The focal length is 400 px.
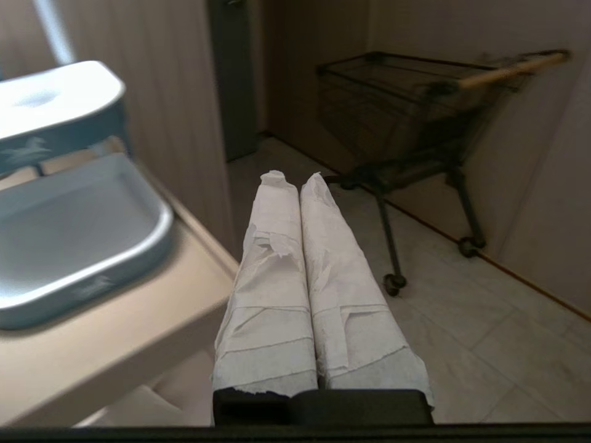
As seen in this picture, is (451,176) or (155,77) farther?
(451,176)

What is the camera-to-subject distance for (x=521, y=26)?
1423 mm

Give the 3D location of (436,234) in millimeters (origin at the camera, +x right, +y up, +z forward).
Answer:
(698, -63, 2067)

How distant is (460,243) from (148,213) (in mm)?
1645

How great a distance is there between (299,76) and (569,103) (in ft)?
4.483

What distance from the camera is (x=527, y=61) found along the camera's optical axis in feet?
4.597

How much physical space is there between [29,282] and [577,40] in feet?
5.407

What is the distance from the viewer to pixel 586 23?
1.295 metres

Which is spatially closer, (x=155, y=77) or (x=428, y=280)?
(x=155, y=77)

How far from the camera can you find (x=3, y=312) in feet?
1.763

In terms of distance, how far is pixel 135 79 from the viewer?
1.007m

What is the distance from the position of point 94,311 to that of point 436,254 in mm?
1688

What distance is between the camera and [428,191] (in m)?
2.048

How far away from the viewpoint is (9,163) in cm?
52.0

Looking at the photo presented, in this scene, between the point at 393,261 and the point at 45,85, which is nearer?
the point at 45,85

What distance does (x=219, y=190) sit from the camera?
1.387 m

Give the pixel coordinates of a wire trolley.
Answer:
[415, 116]

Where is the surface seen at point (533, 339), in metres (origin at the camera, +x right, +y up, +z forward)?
(0.943, -0.473, 1.666)
